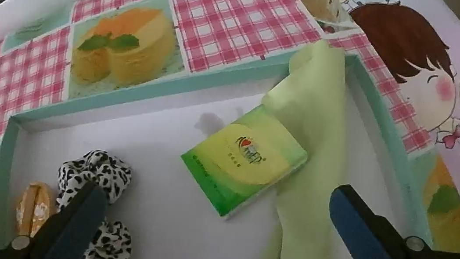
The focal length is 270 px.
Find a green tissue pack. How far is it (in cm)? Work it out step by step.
Pixel: (253, 152)
Edge pixels: (201, 187), (287, 130)
Apparent size = √((287 - 201)² + (187 - 130)²) = 103 px
Physical size ≈ 6.2 cm
Depth = focal length × physical size / apparent size = 270 × 6.2 / 103 = 16.3 cm
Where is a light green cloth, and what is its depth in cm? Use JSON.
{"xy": [306, 100], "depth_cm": 17.4}
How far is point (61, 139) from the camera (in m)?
0.201
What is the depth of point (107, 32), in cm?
26.3
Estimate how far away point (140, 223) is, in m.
0.163
